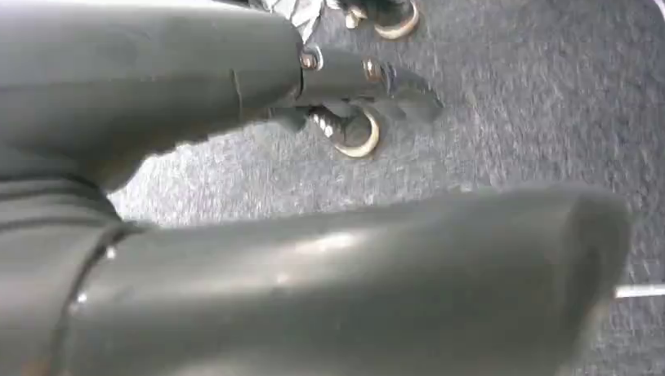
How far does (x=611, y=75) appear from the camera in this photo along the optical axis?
47.2 centimetres

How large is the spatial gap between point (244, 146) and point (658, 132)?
0.739 m

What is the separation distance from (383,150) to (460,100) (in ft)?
0.504

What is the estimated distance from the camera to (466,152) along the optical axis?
0.554 metres

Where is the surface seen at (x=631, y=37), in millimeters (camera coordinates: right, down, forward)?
(408, -207, 474)

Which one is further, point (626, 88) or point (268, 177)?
point (268, 177)

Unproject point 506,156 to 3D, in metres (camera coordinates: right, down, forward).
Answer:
(0.258, -0.047, 0.519)

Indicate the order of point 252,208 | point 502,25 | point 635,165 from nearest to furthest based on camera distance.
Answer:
point 635,165 < point 502,25 < point 252,208

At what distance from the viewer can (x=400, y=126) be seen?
638 millimetres

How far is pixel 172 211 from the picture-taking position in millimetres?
919

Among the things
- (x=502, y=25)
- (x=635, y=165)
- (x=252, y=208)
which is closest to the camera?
(x=635, y=165)

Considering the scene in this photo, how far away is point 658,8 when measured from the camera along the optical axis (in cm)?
46.7

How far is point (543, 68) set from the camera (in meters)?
0.524

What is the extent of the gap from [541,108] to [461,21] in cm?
22.9

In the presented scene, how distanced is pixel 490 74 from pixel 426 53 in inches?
5.25

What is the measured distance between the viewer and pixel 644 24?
0.470m

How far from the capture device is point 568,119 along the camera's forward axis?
0.486m

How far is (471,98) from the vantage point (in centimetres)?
57.5

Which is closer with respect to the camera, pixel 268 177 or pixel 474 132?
pixel 474 132

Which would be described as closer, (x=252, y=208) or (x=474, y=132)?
(x=474, y=132)

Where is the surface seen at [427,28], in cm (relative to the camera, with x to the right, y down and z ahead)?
(17.9, -30.2, 66.2)

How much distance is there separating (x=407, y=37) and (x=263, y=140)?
0.379 m

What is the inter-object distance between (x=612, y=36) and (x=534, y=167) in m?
0.213
